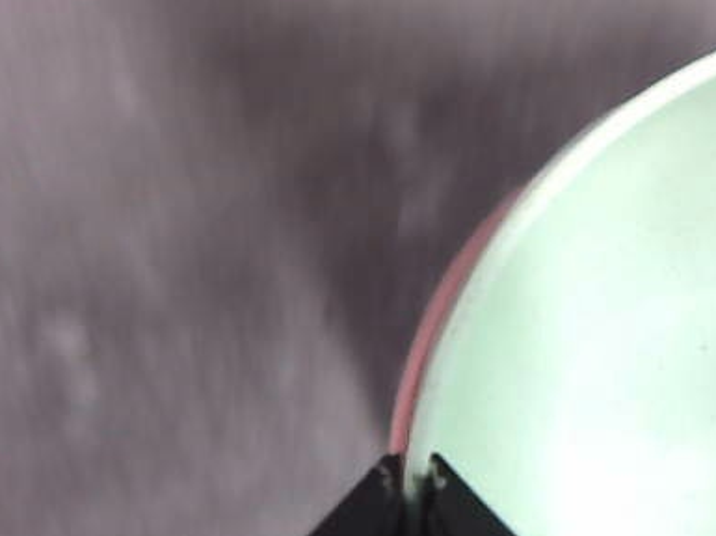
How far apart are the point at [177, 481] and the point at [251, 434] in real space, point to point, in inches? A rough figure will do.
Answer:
1 inch
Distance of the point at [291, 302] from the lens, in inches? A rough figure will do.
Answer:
11 inches
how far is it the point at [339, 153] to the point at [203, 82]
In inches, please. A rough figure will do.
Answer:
2 inches
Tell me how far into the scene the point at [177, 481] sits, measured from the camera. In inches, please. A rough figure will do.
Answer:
11 inches
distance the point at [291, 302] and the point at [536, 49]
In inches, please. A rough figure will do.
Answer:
5 inches
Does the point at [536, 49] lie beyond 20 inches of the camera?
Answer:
no
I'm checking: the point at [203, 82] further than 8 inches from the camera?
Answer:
yes
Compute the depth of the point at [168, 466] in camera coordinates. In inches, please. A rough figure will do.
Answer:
11 inches
